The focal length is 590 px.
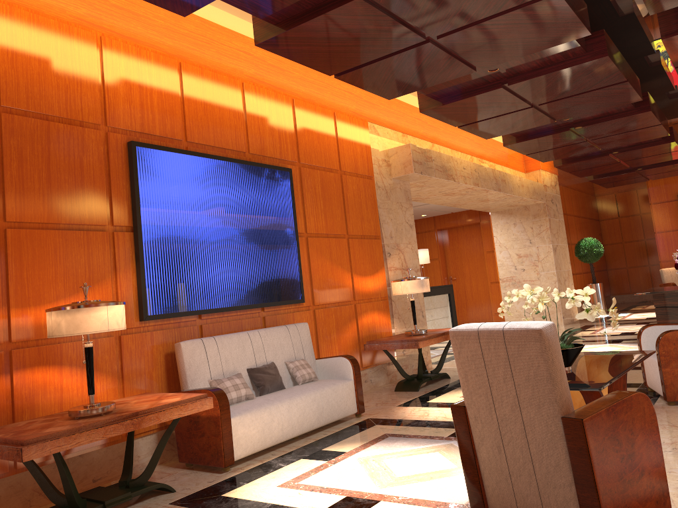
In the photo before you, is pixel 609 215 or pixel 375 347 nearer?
pixel 375 347

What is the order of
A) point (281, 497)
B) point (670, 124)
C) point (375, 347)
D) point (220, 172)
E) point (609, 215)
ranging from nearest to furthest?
point (281, 497)
point (220, 172)
point (375, 347)
point (670, 124)
point (609, 215)

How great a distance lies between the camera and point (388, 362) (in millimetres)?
7523

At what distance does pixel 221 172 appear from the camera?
550cm

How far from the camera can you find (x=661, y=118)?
9.34 metres

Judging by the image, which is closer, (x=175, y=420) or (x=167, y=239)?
(x=175, y=420)

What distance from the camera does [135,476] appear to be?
434cm

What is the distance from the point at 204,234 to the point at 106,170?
3.33ft

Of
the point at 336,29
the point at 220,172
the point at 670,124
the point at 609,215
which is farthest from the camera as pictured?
the point at 609,215

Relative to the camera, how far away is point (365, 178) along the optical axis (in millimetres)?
7700

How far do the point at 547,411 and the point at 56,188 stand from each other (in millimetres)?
3559

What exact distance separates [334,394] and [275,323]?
1.01m

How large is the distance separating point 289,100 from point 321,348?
2792 millimetres

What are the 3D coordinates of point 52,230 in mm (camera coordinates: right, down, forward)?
(-2027, 0, 4153)

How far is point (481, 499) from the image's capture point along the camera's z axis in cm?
284

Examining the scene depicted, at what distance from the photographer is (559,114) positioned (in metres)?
7.98

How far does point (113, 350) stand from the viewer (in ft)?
14.4

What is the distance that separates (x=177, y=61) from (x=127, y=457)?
3.39m

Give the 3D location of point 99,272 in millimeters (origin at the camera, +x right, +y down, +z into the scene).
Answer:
(-1793, 317, 4396)

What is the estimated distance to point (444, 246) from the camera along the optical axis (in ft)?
53.7

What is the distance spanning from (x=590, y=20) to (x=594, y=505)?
6398 millimetres

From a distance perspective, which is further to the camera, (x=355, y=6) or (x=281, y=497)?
(x=355, y=6)

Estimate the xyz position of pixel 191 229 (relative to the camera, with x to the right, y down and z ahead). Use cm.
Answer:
(-129, -1, 510)
